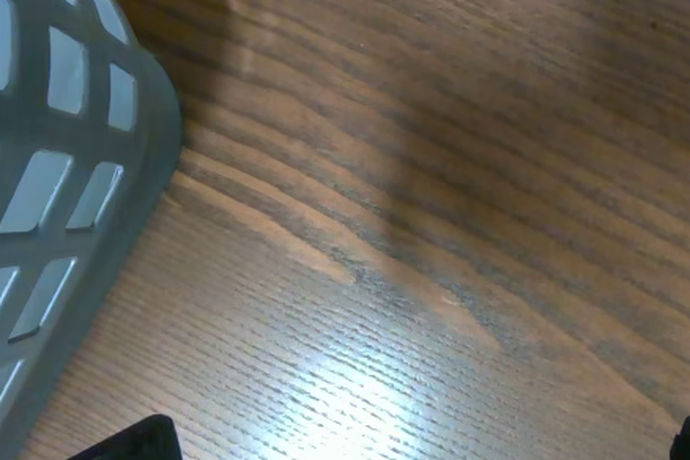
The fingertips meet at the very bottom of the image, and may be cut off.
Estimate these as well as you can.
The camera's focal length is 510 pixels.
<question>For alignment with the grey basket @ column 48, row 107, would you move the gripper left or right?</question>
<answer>left</answer>
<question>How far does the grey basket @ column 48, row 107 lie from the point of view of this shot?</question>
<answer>approx. 12.0 centimetres</answer>
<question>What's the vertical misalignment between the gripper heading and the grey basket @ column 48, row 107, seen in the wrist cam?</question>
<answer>up by 5.3 centimetres</answer>
